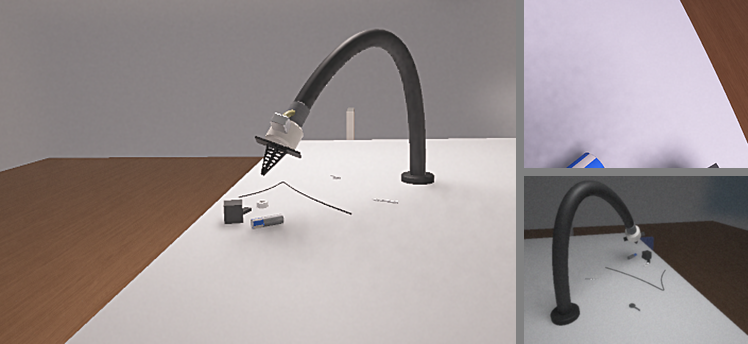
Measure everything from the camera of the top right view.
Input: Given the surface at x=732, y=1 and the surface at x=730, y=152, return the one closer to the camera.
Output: the surface at x=730, y=152
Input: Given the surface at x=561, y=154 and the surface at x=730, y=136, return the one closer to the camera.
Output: the surface at x=561, y=154
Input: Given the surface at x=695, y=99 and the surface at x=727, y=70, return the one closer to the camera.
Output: the surface at x=695, y=99
